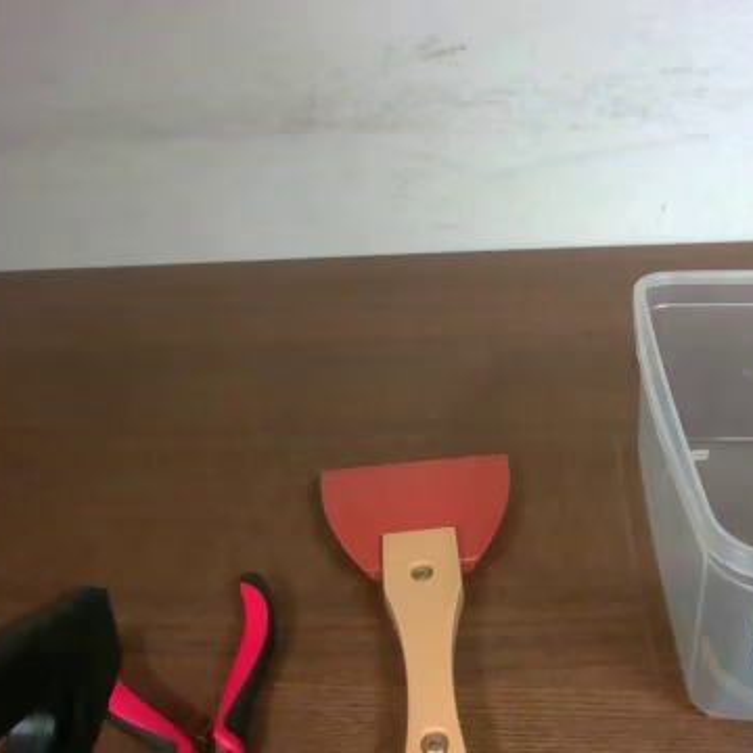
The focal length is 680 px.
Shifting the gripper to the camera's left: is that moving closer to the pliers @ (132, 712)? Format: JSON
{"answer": "yes"}
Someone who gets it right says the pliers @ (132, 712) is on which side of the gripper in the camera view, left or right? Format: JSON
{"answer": "left"}
